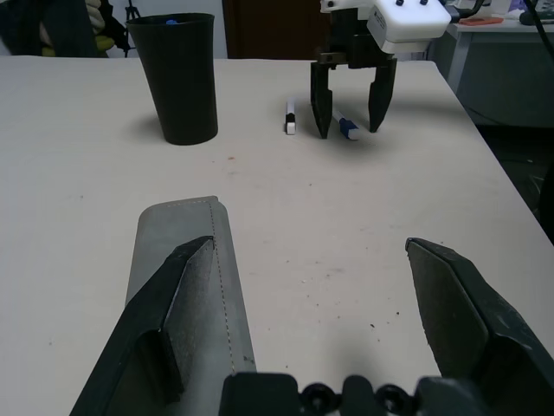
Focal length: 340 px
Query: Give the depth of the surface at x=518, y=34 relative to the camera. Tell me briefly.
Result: 121 centimetres, roughly.
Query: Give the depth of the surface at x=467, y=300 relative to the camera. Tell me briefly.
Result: 8 centimetres, roughly.
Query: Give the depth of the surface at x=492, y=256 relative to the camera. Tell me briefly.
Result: 21 centimetres, roughly.
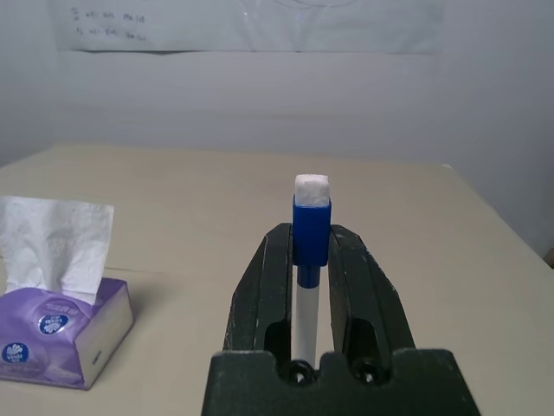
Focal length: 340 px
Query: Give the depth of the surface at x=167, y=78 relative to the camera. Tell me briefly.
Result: 139 centimetres, roughly.
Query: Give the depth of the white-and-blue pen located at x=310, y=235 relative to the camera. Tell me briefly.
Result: 12 centimetres, roughly.
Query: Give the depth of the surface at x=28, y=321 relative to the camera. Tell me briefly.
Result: 31 centimetres, roughly.
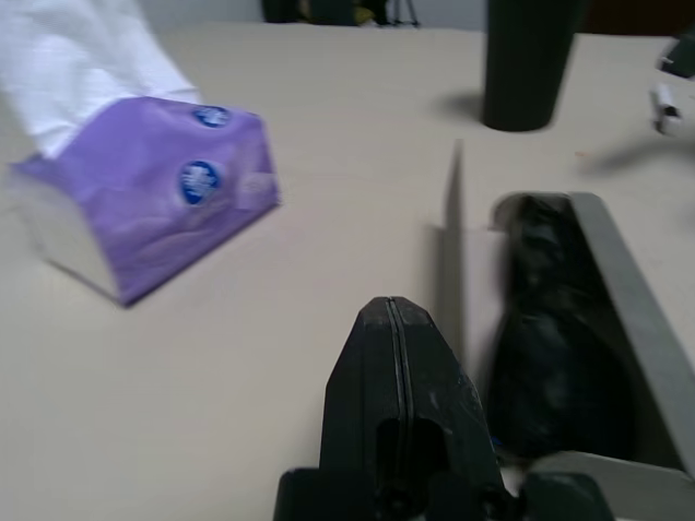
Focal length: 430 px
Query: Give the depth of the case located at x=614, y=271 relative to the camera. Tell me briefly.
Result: 17 centimetres, roughly.
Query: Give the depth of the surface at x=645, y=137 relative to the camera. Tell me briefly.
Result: 33 centimetres, roughly.
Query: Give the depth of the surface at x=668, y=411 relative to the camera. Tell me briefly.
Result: 12 centimetres, roughly.
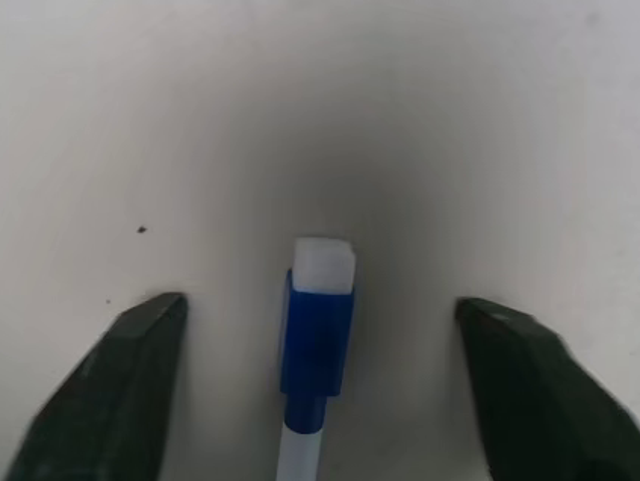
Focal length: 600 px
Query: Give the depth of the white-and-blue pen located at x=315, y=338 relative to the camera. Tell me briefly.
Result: 12 centimetres, roughly.
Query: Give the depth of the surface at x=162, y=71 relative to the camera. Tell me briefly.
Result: 10 centimetres, roughly.
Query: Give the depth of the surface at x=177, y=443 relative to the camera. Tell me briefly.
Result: 13 centimetres, roughly.
